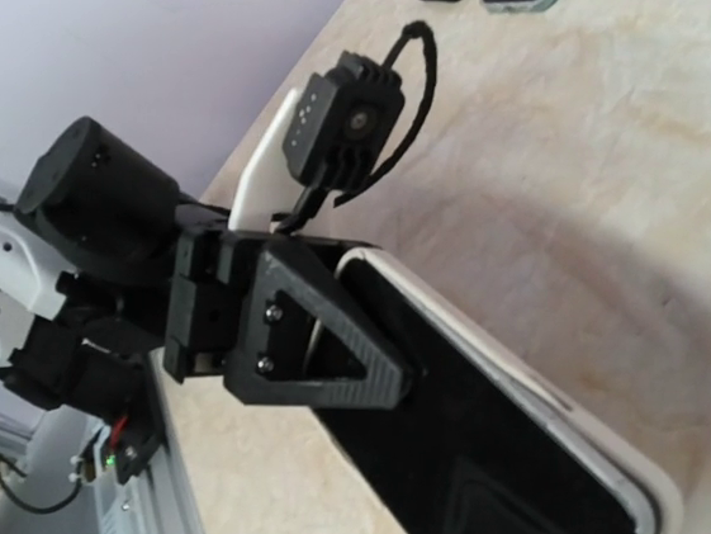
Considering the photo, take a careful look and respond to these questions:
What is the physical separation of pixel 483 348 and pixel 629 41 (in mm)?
250

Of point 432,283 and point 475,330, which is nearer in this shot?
point 475,330

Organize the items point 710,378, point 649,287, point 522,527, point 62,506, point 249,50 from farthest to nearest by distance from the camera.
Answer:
point 249,50 → point 62,506 → point 649,287 → point 710,378 → point 522,527

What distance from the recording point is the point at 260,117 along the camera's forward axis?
723 mm

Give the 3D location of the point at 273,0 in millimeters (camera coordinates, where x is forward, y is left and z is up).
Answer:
(719, 96, 310)

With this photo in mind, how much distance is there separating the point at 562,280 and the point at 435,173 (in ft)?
0.476

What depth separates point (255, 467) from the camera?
0.422 metres

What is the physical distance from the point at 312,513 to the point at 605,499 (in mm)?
241

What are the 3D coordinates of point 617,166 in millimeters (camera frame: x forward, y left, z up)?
(314, -134, 51)

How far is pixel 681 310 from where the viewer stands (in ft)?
0.835

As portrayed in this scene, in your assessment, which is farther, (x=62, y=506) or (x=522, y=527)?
(x=62, y=506)

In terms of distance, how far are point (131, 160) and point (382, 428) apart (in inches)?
6.83

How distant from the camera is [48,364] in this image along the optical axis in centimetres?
51.7

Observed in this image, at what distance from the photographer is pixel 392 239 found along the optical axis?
428mm

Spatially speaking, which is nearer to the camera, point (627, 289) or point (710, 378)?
point (710, 378)

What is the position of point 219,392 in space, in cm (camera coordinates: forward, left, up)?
(50.1, 10.7, -9.9)

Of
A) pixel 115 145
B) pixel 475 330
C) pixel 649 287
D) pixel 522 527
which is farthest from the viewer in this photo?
pixel 115 145

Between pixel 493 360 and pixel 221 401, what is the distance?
34.6 cm

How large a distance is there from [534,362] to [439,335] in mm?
112

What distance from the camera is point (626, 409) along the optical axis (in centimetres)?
25.3

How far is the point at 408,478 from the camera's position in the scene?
211 mm

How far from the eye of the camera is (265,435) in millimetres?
430

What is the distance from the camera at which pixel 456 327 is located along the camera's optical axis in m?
0.202
